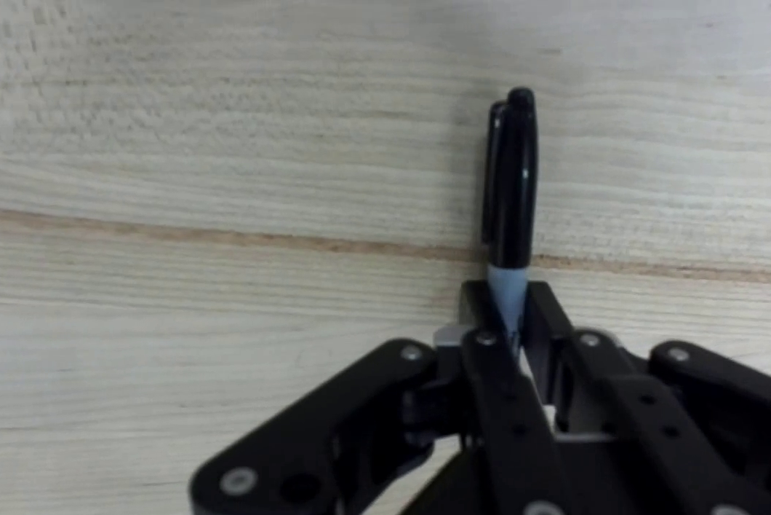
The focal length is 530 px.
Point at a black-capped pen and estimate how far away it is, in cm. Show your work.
Pixel: (514, 182)
Edge pixels: (482, 220), (533, 223)
Apparent span = sqrt((533 - 482)**2 + (223 - 220)**2) = 51 px
Actual span ~ 1.5 cm
Distance = focal length * actual span / apparent span = 530 * 1.5 / 51 = 15.6 cm
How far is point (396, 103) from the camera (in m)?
0.152
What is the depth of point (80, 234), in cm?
15.3
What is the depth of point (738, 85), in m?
0.164
